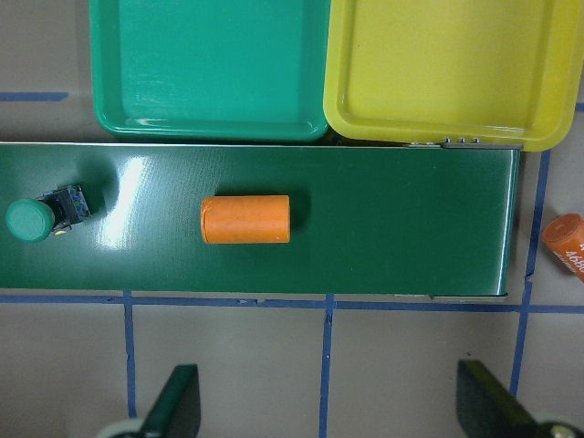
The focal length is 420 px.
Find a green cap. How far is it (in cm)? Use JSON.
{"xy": [29, 216], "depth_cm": 37.4}
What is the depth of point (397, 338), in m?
0.521
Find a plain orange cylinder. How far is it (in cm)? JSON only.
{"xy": [232, 219], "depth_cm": 38.5}
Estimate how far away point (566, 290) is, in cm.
51.2
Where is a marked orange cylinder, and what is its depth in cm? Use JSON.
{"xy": [562, 236], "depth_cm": 47.1}
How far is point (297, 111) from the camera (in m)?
0.470
